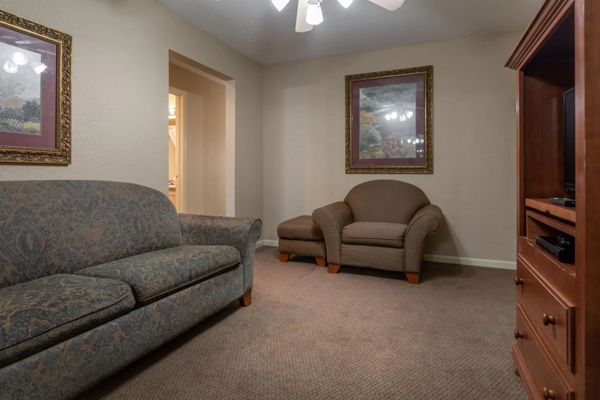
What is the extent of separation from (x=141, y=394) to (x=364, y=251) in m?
2.17

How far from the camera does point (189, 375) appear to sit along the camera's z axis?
5.08 ft

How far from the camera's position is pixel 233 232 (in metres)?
2.32

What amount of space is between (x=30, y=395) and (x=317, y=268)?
2556mm

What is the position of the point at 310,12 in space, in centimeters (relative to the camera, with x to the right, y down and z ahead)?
(7, -122, 219)

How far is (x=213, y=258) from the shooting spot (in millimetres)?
2020

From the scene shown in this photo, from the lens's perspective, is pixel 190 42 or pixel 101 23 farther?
pixel 190 42

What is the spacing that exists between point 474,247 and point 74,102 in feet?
12.5

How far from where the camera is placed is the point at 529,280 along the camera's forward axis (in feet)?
4.63

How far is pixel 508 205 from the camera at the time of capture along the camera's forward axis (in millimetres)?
3443

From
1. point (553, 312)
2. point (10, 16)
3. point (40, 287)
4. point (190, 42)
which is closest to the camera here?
point (553, 312)

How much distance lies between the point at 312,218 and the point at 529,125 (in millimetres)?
2026

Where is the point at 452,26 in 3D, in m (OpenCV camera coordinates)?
(1.49, -1.69, 3.29)

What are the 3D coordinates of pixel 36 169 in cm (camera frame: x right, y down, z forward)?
(-162, -19, 207)

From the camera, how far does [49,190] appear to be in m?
1.86

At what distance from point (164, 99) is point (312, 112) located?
6.21 ft

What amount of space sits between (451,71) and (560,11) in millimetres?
2787

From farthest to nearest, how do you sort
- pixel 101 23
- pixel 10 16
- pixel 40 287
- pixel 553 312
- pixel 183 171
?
pixel 183 171, pixel 101 23, pixel 10 16, pixel 40 287, pixel 553 312

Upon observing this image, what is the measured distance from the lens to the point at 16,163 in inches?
77.7

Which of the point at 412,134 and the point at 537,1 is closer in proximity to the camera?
the point at 537,1

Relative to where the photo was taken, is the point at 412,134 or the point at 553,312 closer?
the point at 553,312

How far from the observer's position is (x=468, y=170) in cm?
358

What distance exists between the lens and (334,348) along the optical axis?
5.90 feet
